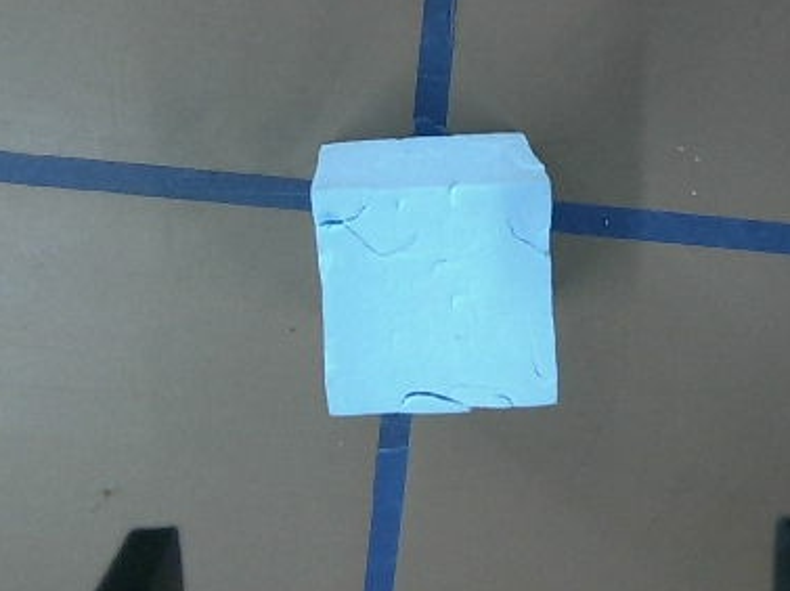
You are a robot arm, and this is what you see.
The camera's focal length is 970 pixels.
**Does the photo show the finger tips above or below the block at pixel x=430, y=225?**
below

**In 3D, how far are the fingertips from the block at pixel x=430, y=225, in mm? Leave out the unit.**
93

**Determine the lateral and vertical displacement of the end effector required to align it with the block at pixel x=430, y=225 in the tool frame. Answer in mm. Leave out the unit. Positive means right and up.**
[-5, 41]

